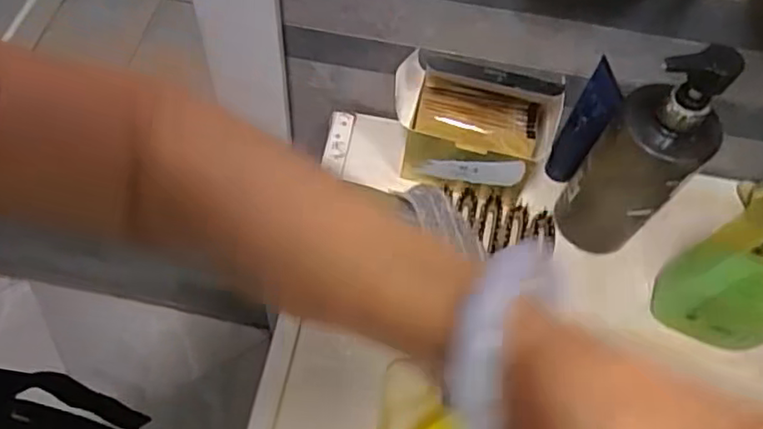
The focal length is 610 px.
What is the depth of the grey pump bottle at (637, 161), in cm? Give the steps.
Opposite edges: (559, 234), (742, 54)
Actual size ≈ 17.9 cm
Apparent size = √((742 - 559)² + (234 - 54)²) = 257 px
Distance from the camera = focal length · actual size / apparent size = 610 · 17.9 / 257 = 42.5 cm
